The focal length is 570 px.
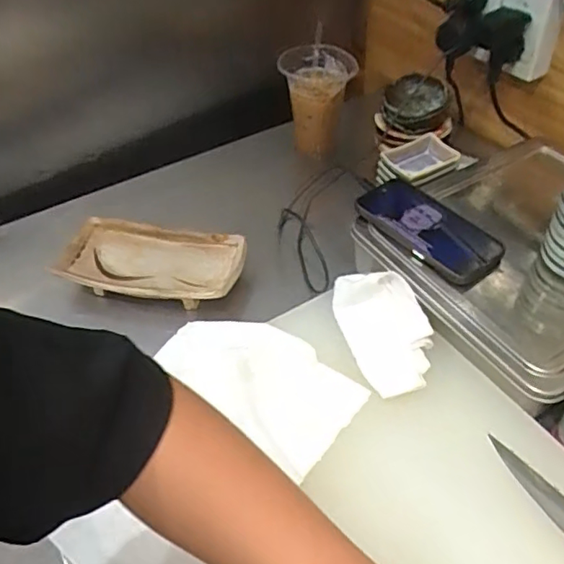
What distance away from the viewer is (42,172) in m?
0.876

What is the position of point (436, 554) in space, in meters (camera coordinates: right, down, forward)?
(0.119, 0.211, 0.437)

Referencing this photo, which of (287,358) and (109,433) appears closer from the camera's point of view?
(109,433)

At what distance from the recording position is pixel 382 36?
1.042 m

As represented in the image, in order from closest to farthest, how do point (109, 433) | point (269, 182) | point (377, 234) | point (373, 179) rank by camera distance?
point (109, 433) → point (377, 234) → point (373, 179) → point (269, 182)

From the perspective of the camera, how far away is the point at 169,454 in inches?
11.92

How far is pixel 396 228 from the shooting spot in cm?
61.4

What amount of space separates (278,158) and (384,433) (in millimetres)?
517

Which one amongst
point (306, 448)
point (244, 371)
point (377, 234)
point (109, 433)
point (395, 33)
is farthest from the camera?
point (395, 33)

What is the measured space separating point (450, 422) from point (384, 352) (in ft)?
0.290

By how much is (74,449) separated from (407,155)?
581 mm

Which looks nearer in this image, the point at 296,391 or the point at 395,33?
the point at 296,391

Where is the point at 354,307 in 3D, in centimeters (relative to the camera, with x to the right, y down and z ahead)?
(7.6, 2.7, 59.4)

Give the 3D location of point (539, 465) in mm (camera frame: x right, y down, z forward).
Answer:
(223, 159, 492)

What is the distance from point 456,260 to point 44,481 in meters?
0.472

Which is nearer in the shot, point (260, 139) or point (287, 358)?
point (287, 358)

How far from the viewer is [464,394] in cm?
53.2

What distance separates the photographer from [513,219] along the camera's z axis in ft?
3.054

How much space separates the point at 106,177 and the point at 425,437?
615 mm

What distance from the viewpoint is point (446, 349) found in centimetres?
56.5

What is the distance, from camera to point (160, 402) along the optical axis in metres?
0.313

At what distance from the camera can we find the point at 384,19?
3.302 feet

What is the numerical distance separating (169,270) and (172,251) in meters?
0.031
